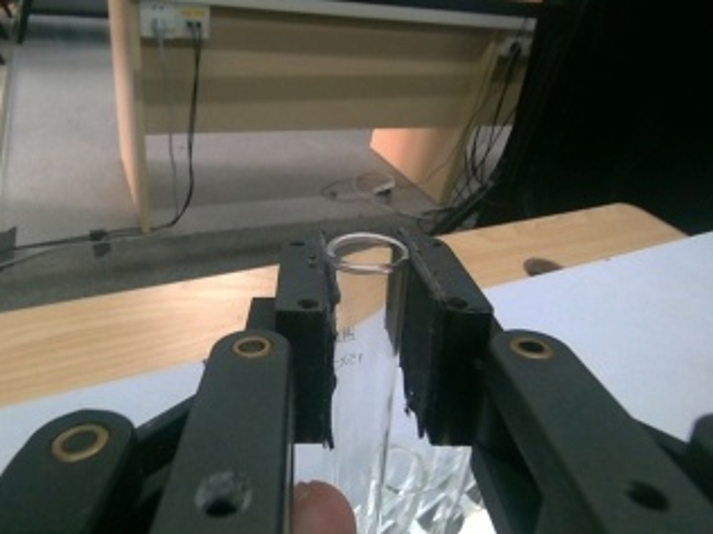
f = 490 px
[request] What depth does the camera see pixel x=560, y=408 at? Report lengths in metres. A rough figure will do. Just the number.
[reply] 0.06
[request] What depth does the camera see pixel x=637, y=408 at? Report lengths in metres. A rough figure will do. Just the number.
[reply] 0.34
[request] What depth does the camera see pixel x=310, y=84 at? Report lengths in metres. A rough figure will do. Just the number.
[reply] 1.52
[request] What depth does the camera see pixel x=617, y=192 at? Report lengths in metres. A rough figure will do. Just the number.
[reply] 1.38
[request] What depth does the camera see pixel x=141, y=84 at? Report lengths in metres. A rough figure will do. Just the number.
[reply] 1.27
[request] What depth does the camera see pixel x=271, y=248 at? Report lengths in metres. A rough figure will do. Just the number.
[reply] 1.59
